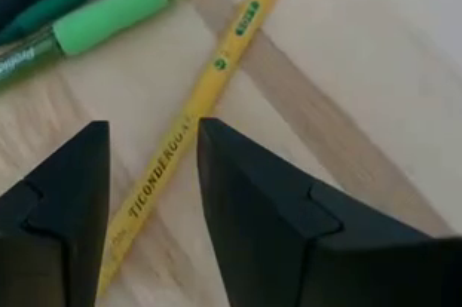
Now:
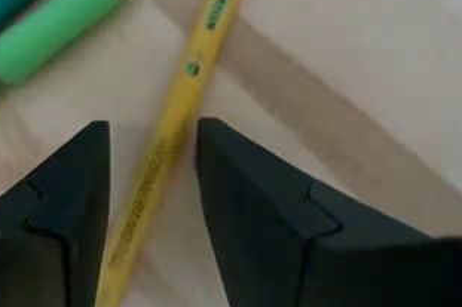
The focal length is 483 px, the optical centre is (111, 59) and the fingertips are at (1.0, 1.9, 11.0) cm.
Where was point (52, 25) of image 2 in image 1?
[111, 14]
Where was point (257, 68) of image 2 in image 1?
[271, 72]
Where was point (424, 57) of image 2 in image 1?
[407, 83]
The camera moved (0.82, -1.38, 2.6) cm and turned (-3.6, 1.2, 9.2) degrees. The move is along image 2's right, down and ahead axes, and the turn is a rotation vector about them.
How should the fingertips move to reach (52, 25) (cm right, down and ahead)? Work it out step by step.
Match in image 1: (111, 14)
Lens distortion: small
Corrected for the turn = (111, 14) rotated by (3.6, -1.2, -9.2) degrees = (91, -15)
Parallax in y = -15 − 25 = -40 px
Pixels from centre = -15 − 59 = -74 px
Depth = (focal length × move down − pixels from centre × move ahead) ÷ parallax = (483 × (-1.38) − (-74) × 2.6) ÷ (-40) = (-666.54 − (-192.4)) ÷ (-40) = -474.14 ÷ (-40) = 11.9 cm
Right of the camera = (x − centre x) × depth ÷ focal length = (52 − 111) × 11.9 ÷ 483 = -1.5 cm
Down from the camera = (y − centre y) × depth ÷ focal length = (25 − 59) × 11.9 ÷ 483 = -0.8 cm
From the fingertips = (right, down, depth) − fingertips = (-1.5, -0.8, 11.9) − (1.0, 1.9, 11.0) = (-2.5, -2.7, 0.9) cm
Is that point where the fingertips would close? no
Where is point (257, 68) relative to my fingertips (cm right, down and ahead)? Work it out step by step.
Match in image 1: (271, 72)
Lens distortion: small
Corrected for the turn = (271, 72) rotated by (3.6, -1.2, -9.2) degrees = (258, 17)
Parallax in y = 17 − 68 = -51 px
Pixels from centre = 17 − 59 = -42 px
Depth = (focal length × move down − pixels from centre × move ahead) ÷ parallax = (483 × (-1.38) − (-42) × 2.6) ÷ (-51) = (-666.54 − (-109.2)) ÷ (-51) = -557.34 ÷ (-51) = 10.9 cm
Right of the camera = (x − centre x) × depth ÷ focal length = (257 − 111) × 10.9 ÷ 483 = 3.3 cm
Down from the camera = (y − centre y) × depth ÷ focal length = (68 − 59) × 10.9 ÷ 483 = 0.2 cm
From the fingertips = (right, down, depth) − fingertips = (3.3, 0.2, 10.9) − (1.0, 1.9, 11.0) = (2.3, -1.7, -0.1) cm
Is that point where the fingertips would close? maybe
